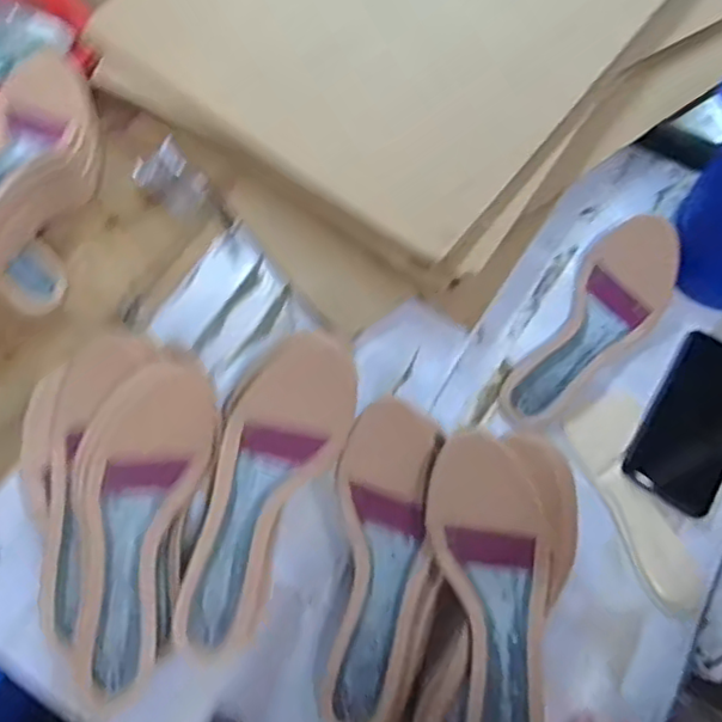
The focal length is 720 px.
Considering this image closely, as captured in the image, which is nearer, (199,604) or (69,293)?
(199,604)

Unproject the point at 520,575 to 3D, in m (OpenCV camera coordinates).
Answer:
(0.117, 0.156, 0.542)

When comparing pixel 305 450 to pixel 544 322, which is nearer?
pixel 305 450

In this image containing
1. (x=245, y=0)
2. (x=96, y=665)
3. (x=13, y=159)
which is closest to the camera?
(x=96, y=665)

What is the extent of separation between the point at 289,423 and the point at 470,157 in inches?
13.29

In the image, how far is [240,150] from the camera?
70.6 centimetres

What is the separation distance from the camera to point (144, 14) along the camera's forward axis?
0.744 metres

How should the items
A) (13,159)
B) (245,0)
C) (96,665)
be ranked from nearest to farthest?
(96,665) < (13,159) < (245,0)

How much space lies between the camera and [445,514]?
0.542 metres

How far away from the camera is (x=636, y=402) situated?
0.673 meters

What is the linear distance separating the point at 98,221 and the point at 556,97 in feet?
1.590

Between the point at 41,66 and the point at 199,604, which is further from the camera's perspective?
the point at 41,66

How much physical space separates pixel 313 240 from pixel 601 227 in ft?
1.005

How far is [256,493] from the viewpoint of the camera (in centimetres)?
55.5

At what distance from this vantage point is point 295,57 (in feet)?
2.428

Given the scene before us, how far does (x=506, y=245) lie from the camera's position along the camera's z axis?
2.258 ft

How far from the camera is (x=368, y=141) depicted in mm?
754

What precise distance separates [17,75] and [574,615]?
712mm

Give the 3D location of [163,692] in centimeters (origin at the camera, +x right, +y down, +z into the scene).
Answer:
(-14.9, 24.9, 56.5)

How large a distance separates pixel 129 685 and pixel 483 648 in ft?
0.825

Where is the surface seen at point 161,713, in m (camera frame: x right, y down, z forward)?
(-0.150, 0.263, 0.563)

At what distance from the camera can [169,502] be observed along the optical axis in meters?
0.567

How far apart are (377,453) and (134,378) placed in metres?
0.201
